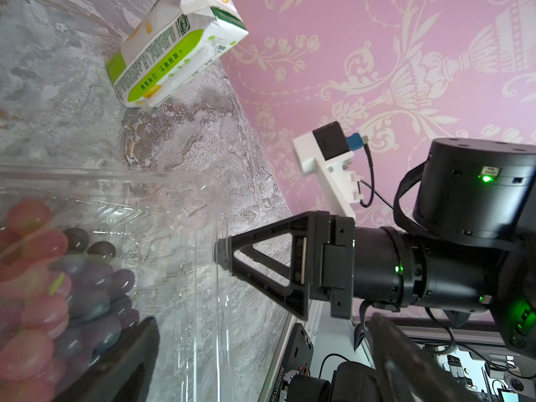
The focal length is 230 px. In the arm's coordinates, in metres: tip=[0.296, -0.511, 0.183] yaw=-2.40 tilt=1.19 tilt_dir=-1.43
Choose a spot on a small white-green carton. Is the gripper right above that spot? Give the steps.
Small white-green carton: at (188, 31)
Where the gripper would land: (98, 315)
Error right in the picture ≈ -0.031 m, ignoring height (the point only appears right of the landing spot because of the viewpoint)
Error up in the picture ≈ 0.186 m
Picture right, in the arm's axes = (cos(yaw), sin(yaw)) = (cos(-2.40), sin(-2.40)) = (-0.737, -0.675)
Picture up, in the arm's axes = (-sin(yaw), cos(yaw)) = (0.675, -0.737)
Move = error right × picture right + error up × picture up = -0.031 × (-0.737, -0.675) + 0.186 × (0.675, -0.737) = (0.148, -0.116) m
Goal = tip + move = (0.296, -0.511) + (0.148, -0.116) = (0.444, -0.627) m
Length of the move = √(0.148² + (-0.116)²) = 0.188 m
Lined up (within 0.02 m)? 0.188 ≥ 0.02, so no
